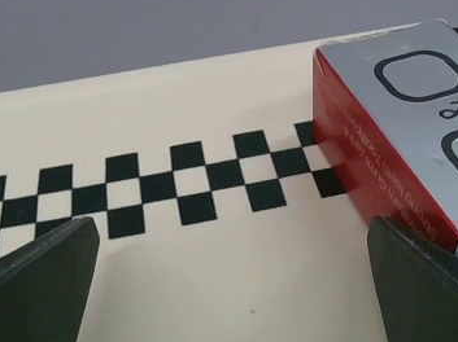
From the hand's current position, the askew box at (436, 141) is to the right.
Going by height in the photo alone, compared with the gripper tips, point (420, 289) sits lower.
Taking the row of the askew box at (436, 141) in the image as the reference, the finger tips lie below it.
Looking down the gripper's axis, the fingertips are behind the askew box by 0.3in.
